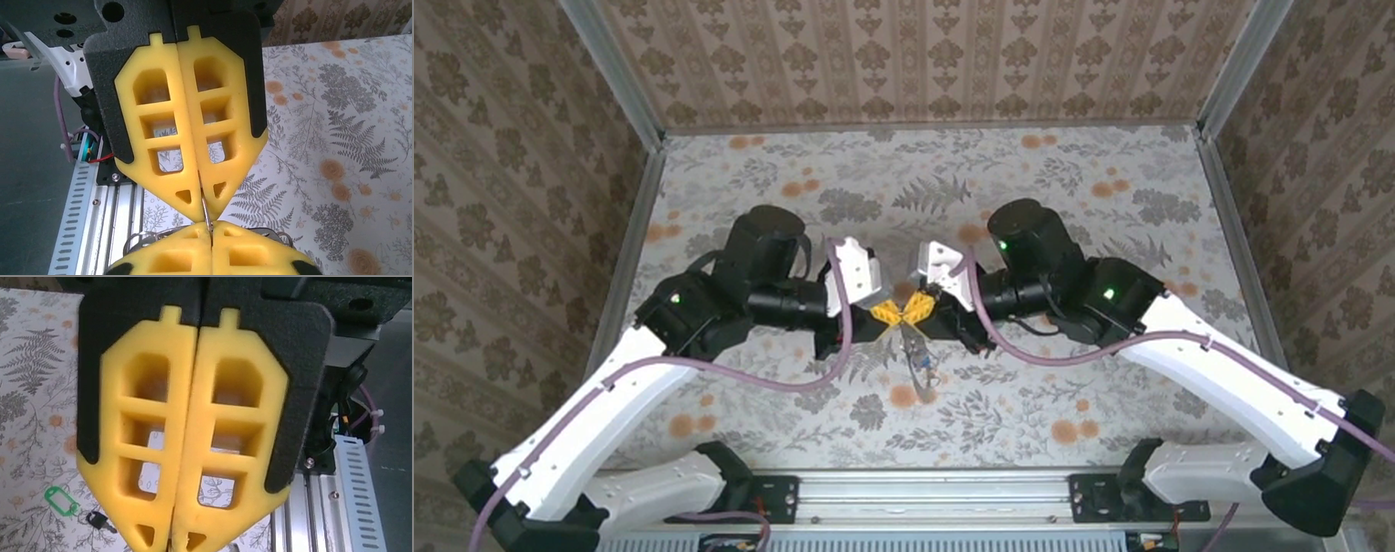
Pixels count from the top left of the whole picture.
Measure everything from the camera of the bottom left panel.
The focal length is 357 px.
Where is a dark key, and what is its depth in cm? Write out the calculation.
Location: (98, 520)
Edge pixels: (88, 514), (116, 532)
Size in pixels = √((116 − 88)² + (532 − 514)²) = 33 px
Actual size ≈ 4.1 cm
Depth = focal length × actual size ÷ size in pixels = 357 × 4.1 ÷ 33 = 44.4 cm
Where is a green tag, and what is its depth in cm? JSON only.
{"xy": [61, 500], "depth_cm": 43.6}
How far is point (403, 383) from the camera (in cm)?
55.5
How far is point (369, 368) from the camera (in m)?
0.574
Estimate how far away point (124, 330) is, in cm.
7.7
